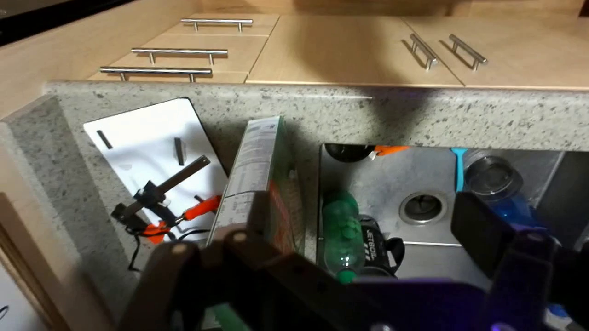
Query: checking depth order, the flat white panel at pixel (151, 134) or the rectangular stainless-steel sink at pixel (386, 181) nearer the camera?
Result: The flat white panel is closer.
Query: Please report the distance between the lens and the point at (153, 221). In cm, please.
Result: 67.4 centimeters or so.
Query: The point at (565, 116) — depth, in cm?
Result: 52.2 centimeters or so.
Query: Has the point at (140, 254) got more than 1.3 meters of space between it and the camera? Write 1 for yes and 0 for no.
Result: 0
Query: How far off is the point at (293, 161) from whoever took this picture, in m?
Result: 0.577 meters, roughly.
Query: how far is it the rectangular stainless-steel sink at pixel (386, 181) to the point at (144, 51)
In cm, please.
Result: About 60.7 centimeters.
